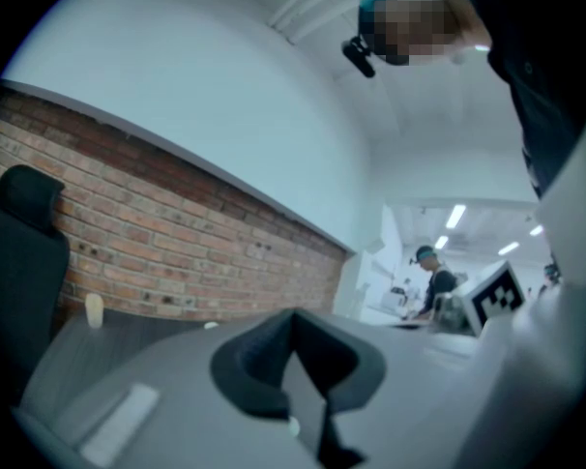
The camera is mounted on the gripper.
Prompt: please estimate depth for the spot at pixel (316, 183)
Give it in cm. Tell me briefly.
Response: About 88.0 cm from the camera.

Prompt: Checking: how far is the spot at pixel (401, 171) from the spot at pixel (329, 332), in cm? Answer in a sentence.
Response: I get 199.9 cm.

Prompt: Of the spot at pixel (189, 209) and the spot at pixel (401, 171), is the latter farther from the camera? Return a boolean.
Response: True

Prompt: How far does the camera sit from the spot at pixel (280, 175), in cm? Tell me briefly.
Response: Approximately 67.7 cm.

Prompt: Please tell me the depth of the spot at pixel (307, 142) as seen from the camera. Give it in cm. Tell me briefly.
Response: Roughly 80.5 cm.

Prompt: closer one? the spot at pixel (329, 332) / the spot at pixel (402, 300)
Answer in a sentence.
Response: It looks like the spot at pixel (329, 332) is nearer.

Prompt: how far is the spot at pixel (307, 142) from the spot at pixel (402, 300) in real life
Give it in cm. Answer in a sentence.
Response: I'd say 274.3 cm.

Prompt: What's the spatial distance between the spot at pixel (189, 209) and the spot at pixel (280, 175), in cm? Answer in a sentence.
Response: That's roughly 43.7 cm.

